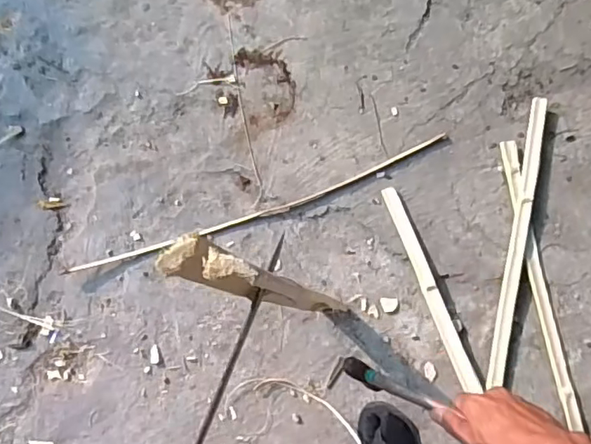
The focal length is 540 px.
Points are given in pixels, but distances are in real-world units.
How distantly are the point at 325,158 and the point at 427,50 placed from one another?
369 mm

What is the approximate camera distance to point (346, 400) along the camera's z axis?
4.023ft

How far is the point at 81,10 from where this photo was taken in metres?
1.40

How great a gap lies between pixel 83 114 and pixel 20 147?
0.18 metres

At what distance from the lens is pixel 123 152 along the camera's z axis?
4.410 feet

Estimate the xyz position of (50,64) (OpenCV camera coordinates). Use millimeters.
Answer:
(-629, -403, 1388)

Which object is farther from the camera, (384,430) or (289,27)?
(289,27)

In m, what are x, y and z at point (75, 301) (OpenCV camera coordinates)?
(-0.530, 0.192, 1.302)

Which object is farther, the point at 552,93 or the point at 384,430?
the point at 552,93

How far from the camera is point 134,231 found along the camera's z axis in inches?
51.56

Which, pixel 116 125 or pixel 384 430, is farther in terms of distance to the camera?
pixel 116 125

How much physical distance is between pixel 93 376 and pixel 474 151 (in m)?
1.05

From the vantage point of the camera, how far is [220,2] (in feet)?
4.52

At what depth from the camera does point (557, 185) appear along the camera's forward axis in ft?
4.17

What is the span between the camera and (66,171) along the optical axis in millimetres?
1344

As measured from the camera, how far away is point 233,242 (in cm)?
128.1

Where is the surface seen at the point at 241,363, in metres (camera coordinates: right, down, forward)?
(-0.125, 0.325, 1.242)

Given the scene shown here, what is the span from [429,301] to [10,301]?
39.01 inches

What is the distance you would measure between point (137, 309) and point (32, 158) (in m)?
0.46

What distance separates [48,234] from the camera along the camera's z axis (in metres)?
1.32

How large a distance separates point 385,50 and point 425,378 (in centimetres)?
78.6
